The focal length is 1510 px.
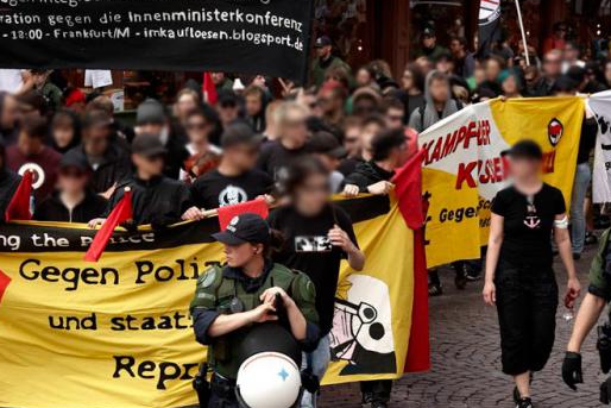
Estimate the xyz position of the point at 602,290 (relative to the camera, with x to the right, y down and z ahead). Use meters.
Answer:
(1.43, 0.42, 7.27)

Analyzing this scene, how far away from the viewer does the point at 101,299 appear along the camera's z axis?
29.4ft

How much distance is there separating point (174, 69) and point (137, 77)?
11.5 inches

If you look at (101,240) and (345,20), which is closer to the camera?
(101,240)

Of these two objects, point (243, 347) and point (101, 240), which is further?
point (101, 240)

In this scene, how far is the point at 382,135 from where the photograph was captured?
3.52 metres

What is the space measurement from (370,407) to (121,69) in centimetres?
372

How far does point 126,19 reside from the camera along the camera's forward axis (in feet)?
22.1

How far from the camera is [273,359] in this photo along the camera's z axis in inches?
251

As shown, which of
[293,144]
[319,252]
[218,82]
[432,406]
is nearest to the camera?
[293,144]

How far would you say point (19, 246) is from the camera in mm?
8930

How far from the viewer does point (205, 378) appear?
272 inches

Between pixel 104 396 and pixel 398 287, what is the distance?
1.95 metres

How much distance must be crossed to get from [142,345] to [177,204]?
4.87 ft

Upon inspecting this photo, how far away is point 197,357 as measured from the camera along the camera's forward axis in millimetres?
8938

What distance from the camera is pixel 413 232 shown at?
950 cm

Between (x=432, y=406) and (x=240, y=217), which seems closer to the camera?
(x=240, y=217)

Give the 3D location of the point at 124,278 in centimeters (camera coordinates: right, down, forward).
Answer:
(-108, 44, 896)

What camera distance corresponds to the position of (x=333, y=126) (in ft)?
11.9

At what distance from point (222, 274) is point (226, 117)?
3.04 metres

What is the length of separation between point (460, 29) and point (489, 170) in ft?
40.9

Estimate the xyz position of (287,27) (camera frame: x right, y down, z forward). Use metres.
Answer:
(-0.08, -0.80, 6.85)

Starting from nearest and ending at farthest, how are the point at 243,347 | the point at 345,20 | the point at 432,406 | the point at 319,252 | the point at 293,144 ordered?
the point at 293,144, the point at 243,347, the point at 319,252, the point at 432,406, the point at 345,20
